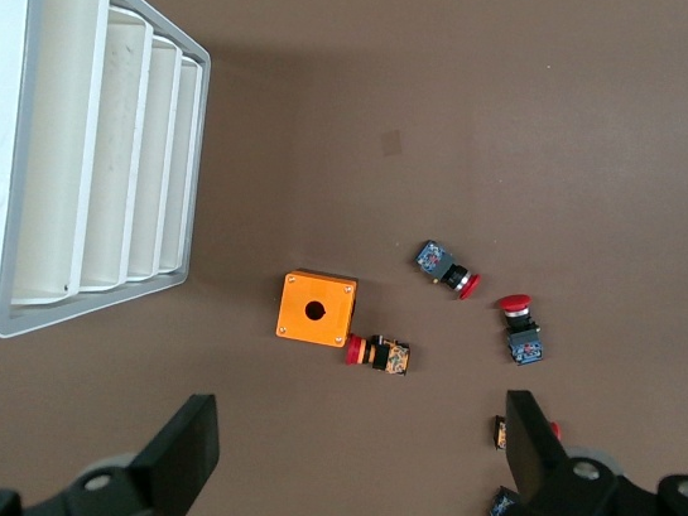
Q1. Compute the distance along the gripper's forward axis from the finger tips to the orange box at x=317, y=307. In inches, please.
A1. About 15.1 inches

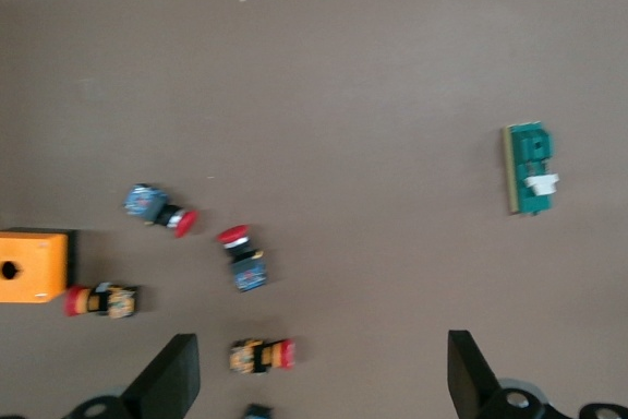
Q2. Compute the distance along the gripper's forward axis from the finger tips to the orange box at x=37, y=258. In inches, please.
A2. About 11.5 inches

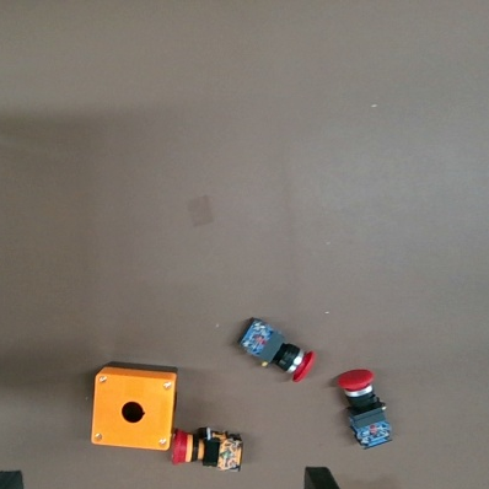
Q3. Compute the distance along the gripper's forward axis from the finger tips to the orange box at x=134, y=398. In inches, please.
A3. About 11.7 inches

